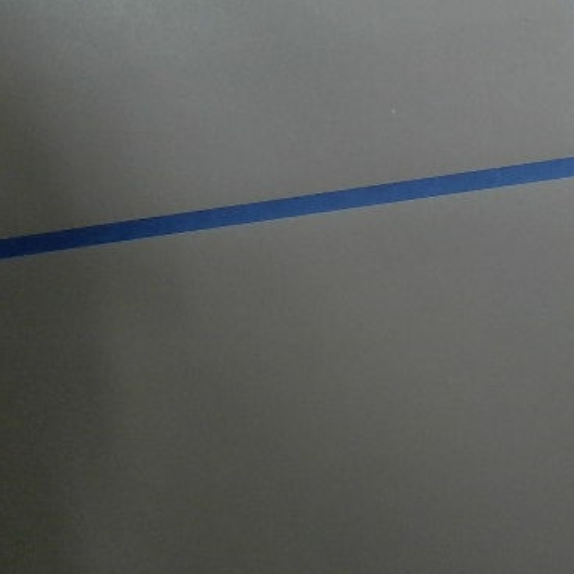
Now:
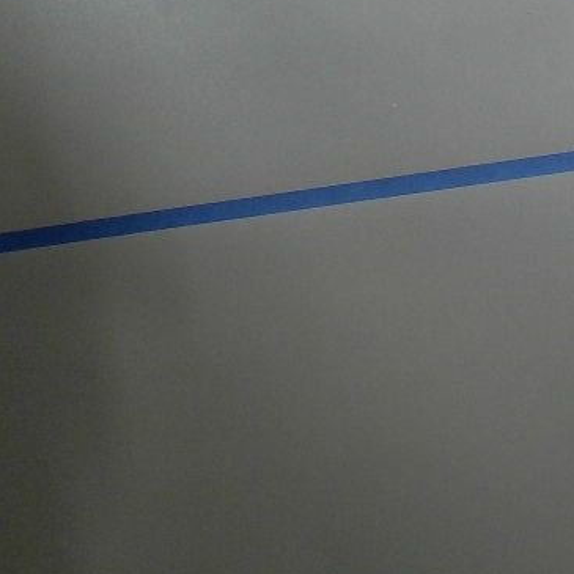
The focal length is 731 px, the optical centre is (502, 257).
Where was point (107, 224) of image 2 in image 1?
[107, 230]
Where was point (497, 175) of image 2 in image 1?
[496, 181]
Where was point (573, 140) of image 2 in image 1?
[571, 146]
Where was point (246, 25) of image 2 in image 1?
[245, 32]
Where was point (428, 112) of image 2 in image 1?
[427, 118]
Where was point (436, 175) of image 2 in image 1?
[435, 181]
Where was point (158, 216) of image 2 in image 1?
[157, 222]
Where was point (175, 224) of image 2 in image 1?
[174, 230]
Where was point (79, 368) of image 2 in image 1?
[78, 375]
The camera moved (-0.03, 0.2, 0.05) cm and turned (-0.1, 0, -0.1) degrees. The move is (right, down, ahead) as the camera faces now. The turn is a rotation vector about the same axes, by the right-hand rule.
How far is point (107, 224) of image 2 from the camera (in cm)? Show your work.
In image 1: (107, 230)
Lens distortion: small
With the camera's turn undone = (107, 230) rotated by (0.1, 0, 0.1) degrees = (107, 228)
Parallax in y = 228 - 224 = 4 px, too small to triangulate
Depth ≈ 37.2 cm
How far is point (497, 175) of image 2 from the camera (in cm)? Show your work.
In image 1: (496, 181)
Lens distortion: small
With the camera's turn undone = (496, 181) rotated by (0.1, 0, 0.1) degrees = (496, 180)
Parallax in y = 180 - 175 = 5 px, too small to triangulate
Depth ≈ 37.1 cm
